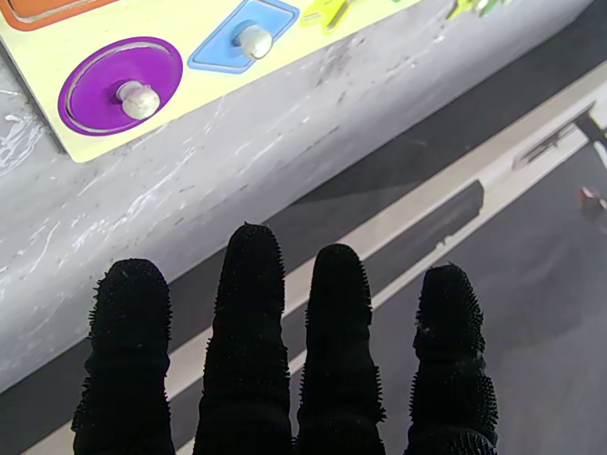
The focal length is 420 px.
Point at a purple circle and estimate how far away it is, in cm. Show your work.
Location: (143, 60)
Opposite edges: (67, 125), (173, 46)
Apparent size = √((173 - 67)² + (125 - 46)²) = 132 px
Actual size ≈ 4.9 cm
Distance = focal length × actual size / apparent size = 420 × 4.9 / 132 = 15.6 cm
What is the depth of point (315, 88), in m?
0.29
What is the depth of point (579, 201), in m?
0.70
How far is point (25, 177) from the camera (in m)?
0.17
